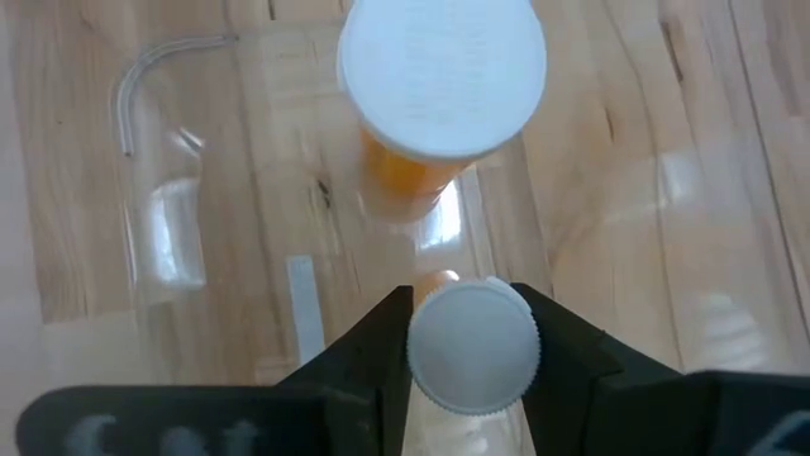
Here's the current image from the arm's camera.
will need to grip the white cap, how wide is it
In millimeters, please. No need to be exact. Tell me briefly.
Probably around 26 millimeters.
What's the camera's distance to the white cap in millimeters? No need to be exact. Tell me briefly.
Looks like 83 millimeters.
